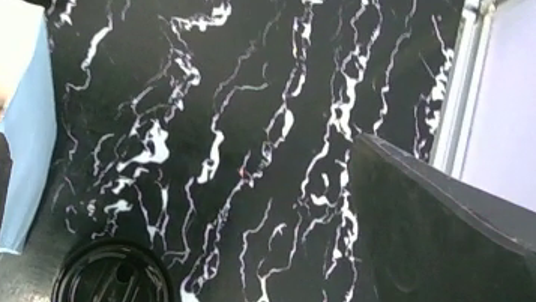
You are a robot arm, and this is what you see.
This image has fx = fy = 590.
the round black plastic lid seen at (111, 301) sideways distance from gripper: Left: 0.052 m
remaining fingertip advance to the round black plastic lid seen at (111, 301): 0.067 m
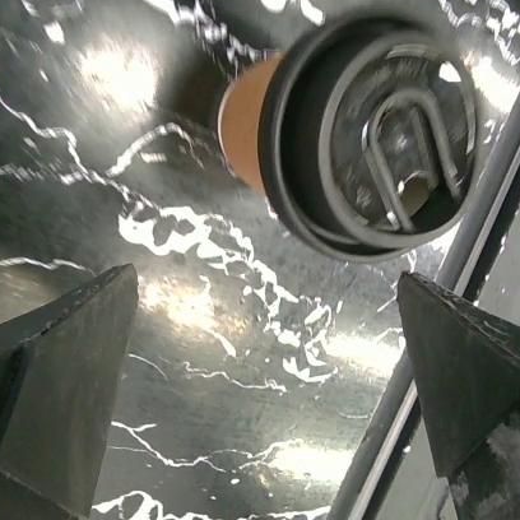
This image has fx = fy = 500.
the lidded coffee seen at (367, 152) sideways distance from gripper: Right: 0.030 m
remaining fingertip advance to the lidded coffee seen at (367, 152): 0.037 m
